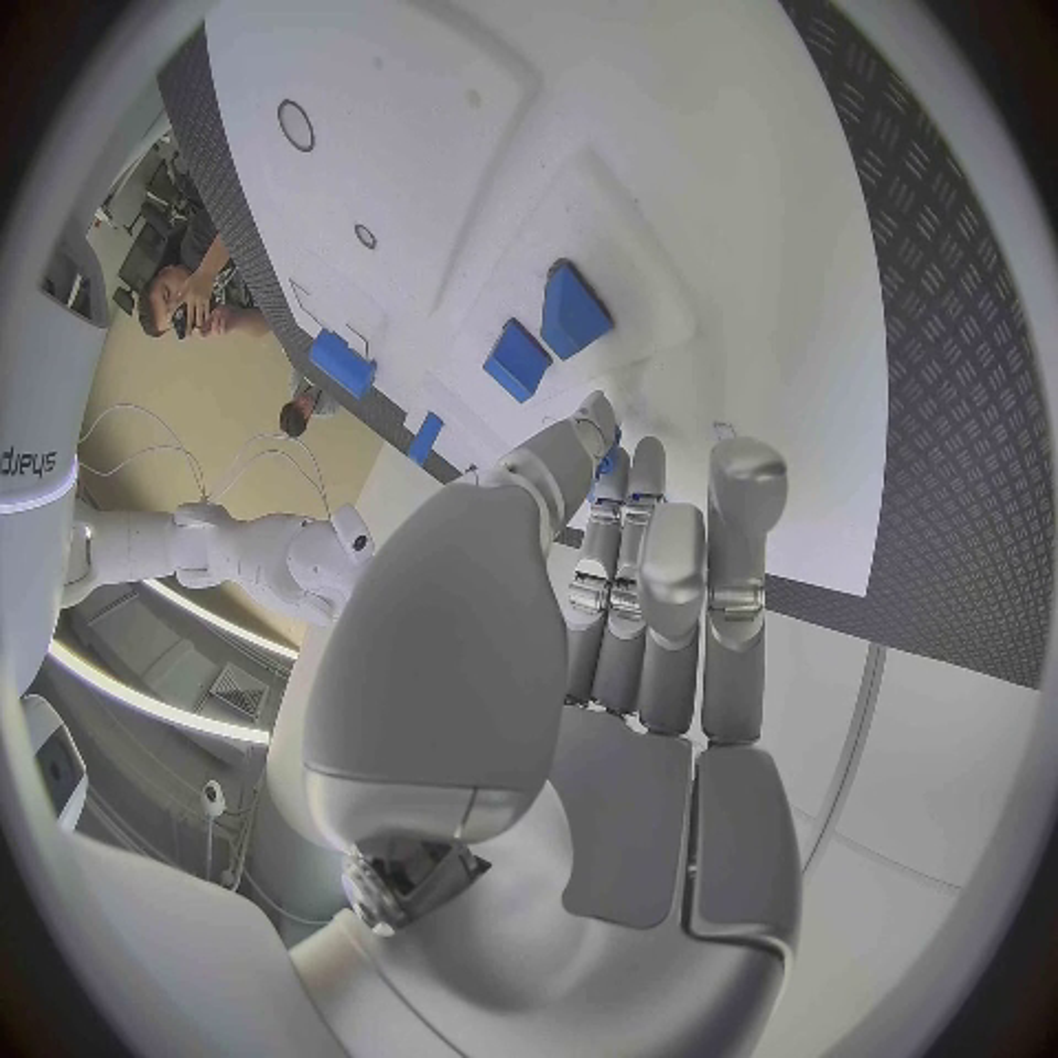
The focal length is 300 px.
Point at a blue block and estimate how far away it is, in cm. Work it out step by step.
Position in the image: (574, 318)
Edges: (547, 282), (587, 342)
Span in pixels = √((587 - 547)² + (342 - 282)²) = 72 px
Physical span ≈ 2.0 cm
Distance = focal length × physical span / span in pixels = 300 × 2.0 / 72 = 8.3 cm
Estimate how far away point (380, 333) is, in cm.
16.8
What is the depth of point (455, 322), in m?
0.14
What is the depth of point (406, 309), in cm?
14.8
